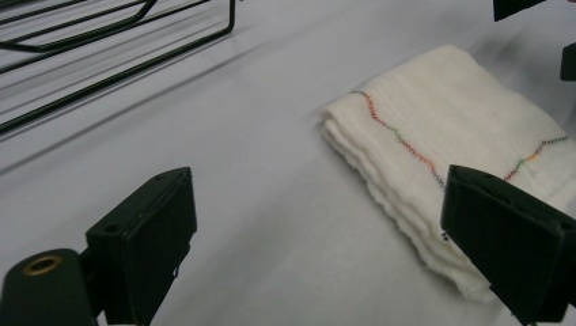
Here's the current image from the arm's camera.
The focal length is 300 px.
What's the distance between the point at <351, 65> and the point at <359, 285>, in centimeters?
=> roughly 16.2 centimeters
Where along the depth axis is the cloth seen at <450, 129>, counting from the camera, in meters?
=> That's 0.187 meters.
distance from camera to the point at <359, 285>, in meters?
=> The point at <359, 285> sits about 0.145 meters away.
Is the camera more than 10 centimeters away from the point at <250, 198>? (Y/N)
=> Y
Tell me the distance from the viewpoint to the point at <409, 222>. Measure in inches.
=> The depth is 6.3 inches.
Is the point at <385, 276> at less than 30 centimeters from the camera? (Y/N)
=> Y
